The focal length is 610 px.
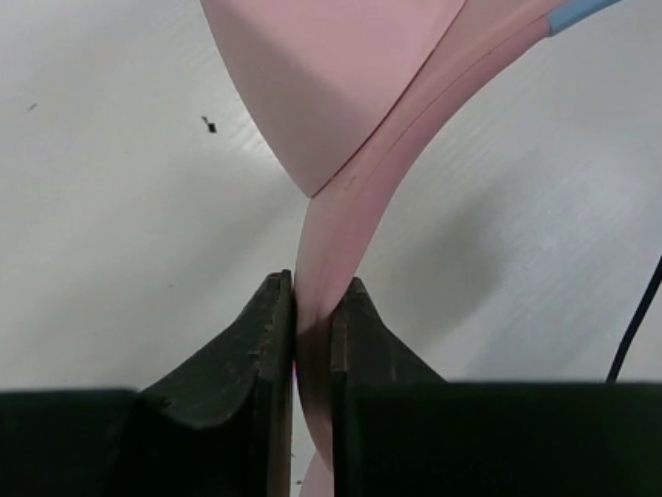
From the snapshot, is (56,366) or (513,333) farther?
(513,333)

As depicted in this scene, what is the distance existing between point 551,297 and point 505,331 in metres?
0.031

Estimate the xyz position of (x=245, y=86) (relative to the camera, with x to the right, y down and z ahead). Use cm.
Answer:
(-1.7, -3.1, 11.6)

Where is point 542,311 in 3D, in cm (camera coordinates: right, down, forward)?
(11.1, 3.3, 31.4)

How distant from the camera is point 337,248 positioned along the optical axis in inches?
4.50

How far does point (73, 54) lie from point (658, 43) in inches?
11.80

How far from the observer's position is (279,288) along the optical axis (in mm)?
137

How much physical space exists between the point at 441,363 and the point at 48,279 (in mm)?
189

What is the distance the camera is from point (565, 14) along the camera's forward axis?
0.095m

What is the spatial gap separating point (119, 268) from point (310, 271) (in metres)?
0.181

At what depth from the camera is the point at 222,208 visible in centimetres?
28.2

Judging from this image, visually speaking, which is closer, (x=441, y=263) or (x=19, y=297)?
(x=19, y=297)

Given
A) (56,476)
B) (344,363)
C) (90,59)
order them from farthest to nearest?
1. (90,59)
2. (344,363)
3. (56,476)

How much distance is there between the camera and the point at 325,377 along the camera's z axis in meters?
0.124

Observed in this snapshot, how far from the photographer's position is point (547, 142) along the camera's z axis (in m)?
0.309

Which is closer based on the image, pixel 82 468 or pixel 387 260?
pixel 82 468

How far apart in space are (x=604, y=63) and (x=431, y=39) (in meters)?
0.252

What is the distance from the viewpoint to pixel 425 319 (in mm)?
302

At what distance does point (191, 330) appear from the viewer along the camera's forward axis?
282 millimetres

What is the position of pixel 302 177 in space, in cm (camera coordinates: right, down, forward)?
(-0.6, -1.4, 11.9)

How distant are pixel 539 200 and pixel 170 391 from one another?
0.265 metres

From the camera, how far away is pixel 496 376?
31.1cm

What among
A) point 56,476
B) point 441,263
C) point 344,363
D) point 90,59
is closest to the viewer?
point 56,476
